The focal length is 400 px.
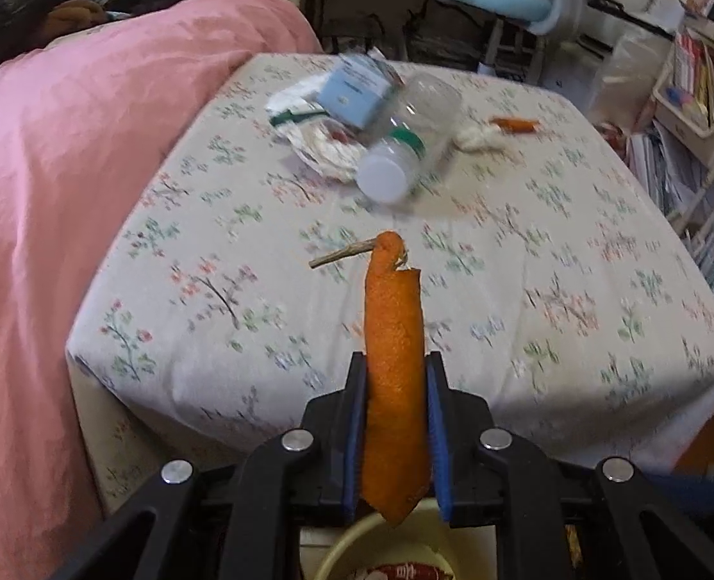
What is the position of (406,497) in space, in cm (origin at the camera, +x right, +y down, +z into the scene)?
(1.2, 5.5, 9.3)

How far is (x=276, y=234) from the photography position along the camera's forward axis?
0.26 m

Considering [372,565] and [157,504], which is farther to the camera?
[372,565]

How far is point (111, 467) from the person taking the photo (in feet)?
0.66

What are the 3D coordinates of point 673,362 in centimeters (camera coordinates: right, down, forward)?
(21.8, 5.5, 20.6)

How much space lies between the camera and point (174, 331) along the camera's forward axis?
0.20m

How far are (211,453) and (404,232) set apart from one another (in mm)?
209

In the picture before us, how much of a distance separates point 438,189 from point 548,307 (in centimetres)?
13.6

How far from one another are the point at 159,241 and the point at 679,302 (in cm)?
39.9

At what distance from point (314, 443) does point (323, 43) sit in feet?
5.15

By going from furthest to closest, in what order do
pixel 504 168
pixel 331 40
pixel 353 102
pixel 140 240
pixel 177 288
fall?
pixel 331 40 > pixel 504 168 > pixel 353 102 > pixel 140 240 > pixel 177 288

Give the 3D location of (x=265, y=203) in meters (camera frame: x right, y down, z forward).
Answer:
(-0.068, -0.063, 0.280)

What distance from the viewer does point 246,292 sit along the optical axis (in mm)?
224

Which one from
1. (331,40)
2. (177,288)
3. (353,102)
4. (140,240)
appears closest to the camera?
(177,288)

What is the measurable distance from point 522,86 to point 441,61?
1.02m

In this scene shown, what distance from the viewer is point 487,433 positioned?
0.08 m

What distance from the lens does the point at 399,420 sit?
0.10 metres

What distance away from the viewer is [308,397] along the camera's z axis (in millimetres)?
193

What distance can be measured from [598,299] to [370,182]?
0.18 metres

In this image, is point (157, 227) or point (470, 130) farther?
point (470, 130)

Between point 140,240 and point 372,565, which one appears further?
point 372,565

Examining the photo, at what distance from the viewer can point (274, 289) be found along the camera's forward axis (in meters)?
0.23

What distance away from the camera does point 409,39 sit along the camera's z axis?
4.488 ft
